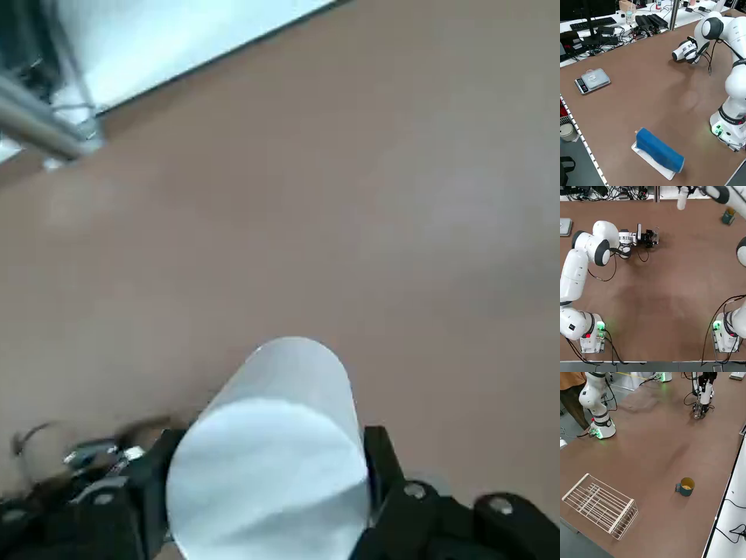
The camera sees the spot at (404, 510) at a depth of 96 mm.
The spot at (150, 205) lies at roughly 541 mm from the camera.
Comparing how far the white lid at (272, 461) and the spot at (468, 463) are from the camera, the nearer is the white lid at (272, 461).
